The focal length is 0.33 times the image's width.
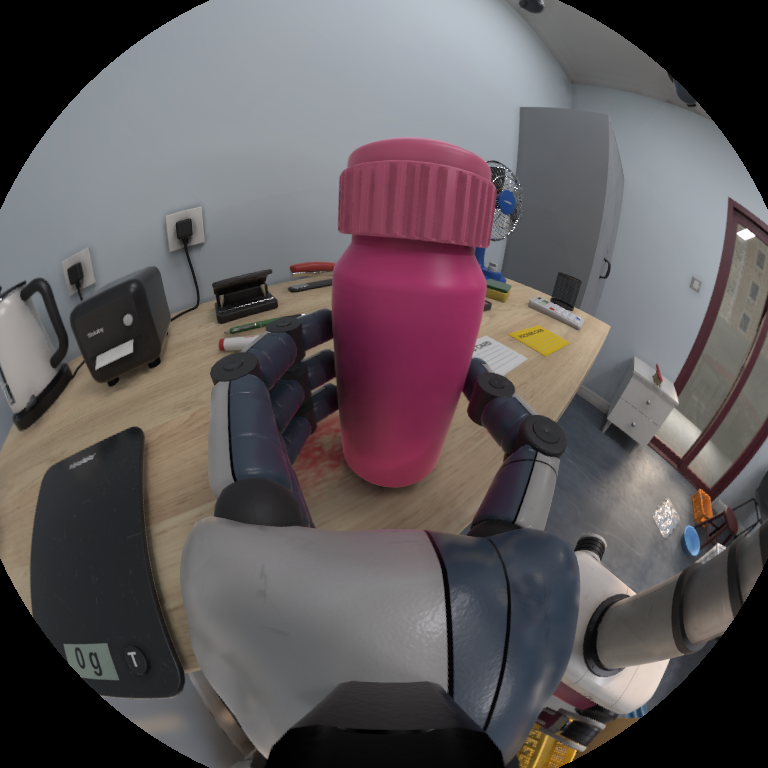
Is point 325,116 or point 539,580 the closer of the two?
point 539,580

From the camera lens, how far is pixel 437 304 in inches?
3.12

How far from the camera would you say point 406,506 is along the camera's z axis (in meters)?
0.150

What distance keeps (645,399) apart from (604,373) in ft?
1.725

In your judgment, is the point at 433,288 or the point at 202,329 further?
the point at 202,329

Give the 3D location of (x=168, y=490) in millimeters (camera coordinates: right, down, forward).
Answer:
(-163, 81, 131)

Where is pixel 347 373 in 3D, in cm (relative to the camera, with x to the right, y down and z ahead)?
(-1.6, -0.4, 10.8)

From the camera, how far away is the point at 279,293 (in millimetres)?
489

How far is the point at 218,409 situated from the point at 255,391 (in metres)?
0.012

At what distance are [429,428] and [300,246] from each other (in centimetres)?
60.2

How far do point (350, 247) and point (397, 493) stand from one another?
0.476 ft

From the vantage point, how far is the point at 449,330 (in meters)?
0.086

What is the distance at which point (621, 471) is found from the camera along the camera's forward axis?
42.99 inches

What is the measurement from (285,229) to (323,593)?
0.653 m

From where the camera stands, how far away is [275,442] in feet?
0.186

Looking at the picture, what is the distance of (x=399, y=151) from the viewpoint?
0.054 m

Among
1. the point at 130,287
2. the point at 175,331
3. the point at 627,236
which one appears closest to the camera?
the point at 130,287

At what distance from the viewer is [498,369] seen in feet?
0.936

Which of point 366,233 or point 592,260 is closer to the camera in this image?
point 366,233

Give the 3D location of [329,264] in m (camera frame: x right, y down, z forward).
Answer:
(-0.118, -0.260, 0.502)

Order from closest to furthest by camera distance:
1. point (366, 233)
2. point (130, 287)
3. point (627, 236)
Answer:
1. point (366, 233)
2. point (130, 287)
3. point (627, 236)

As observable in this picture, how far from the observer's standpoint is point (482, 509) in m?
0.067

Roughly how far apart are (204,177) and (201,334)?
0.359 m
